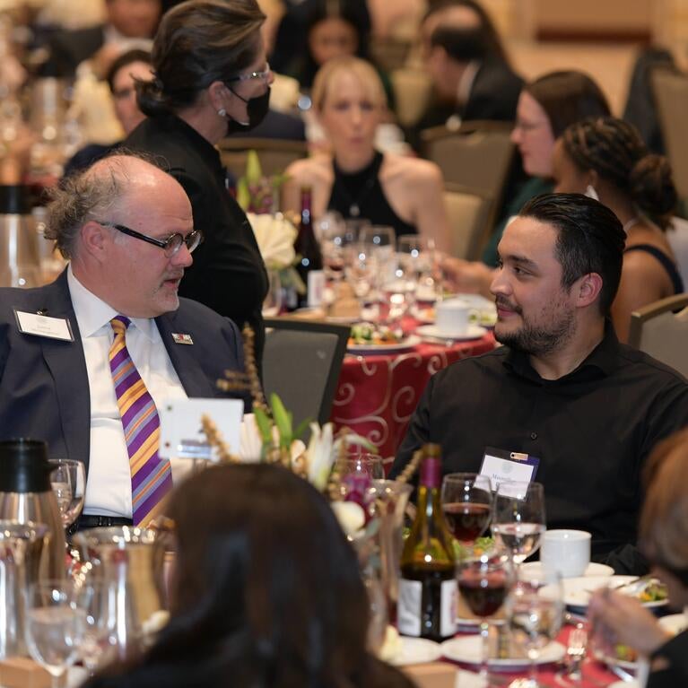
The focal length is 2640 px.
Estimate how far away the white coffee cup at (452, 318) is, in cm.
845.3
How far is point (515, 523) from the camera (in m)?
4.458
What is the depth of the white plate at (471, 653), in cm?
386.2
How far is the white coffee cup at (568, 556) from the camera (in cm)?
451.2
